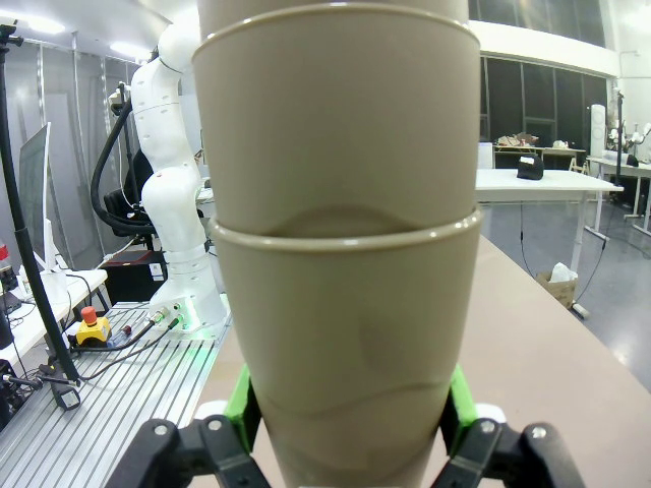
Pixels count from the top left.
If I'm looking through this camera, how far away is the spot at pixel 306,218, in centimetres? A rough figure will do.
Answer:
Close to 7 centimetres.
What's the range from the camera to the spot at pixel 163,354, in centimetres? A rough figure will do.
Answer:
The spot at pixel 163,354 sits about 77 centimetres away.
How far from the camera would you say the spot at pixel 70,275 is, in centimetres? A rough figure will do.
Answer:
93 centimetres from the camera.
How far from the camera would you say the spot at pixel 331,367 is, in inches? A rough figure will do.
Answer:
It's about 3 inches away.
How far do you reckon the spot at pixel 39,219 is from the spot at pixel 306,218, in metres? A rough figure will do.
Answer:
Around 1.00 metres.
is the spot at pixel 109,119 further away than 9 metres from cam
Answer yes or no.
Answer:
No
